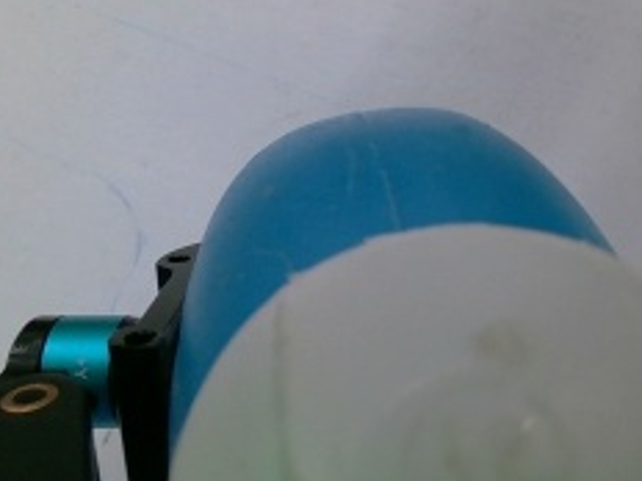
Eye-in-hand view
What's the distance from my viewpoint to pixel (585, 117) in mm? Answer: 244 millimeters
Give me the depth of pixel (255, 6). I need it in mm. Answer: 279 millimeters
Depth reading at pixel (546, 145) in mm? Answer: 242 millimeters
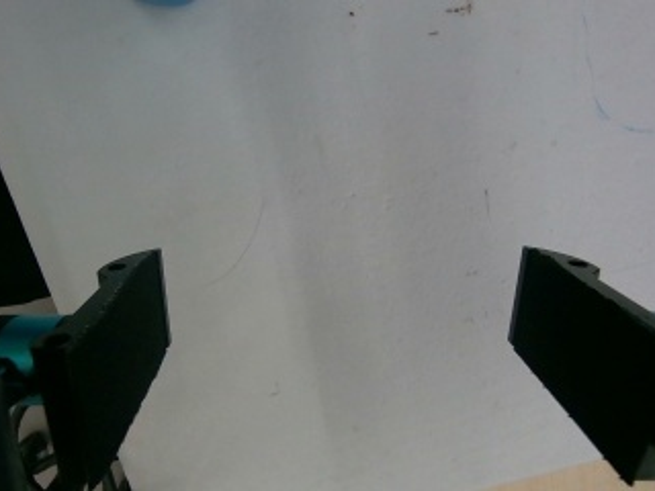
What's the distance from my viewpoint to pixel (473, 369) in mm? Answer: 266 millimeters
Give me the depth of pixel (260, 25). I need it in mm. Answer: 210 millimeters
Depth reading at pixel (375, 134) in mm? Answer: 228 millimeters
